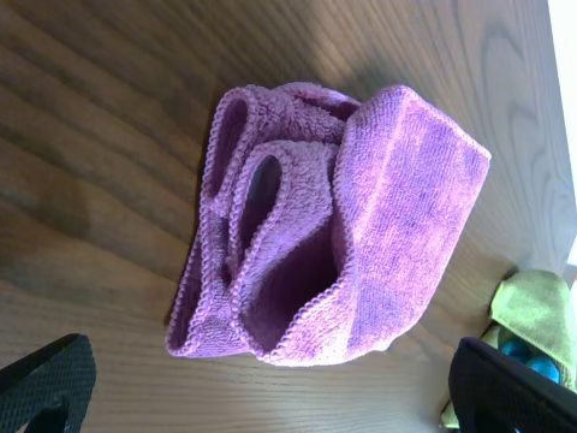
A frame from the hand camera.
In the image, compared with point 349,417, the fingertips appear higher.
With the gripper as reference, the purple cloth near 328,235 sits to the right.
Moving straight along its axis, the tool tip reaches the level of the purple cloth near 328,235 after 56 mm.
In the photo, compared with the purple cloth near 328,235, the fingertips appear lower.
